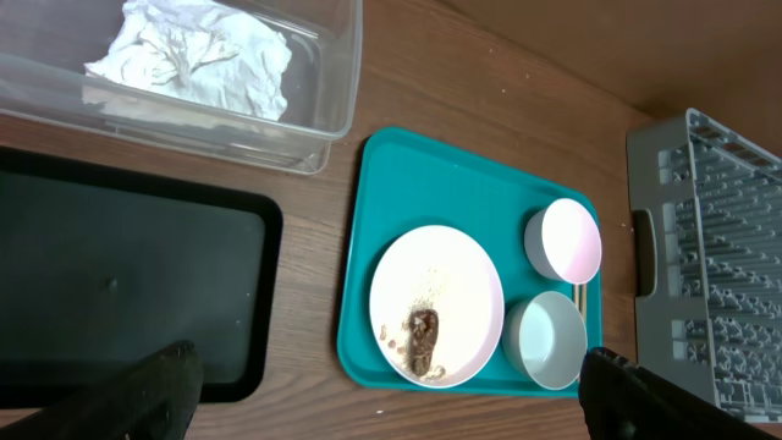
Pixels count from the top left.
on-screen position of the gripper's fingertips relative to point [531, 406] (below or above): above
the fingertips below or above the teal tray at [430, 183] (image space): below
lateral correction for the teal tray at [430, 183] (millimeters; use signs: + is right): 49
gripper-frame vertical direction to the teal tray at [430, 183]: down
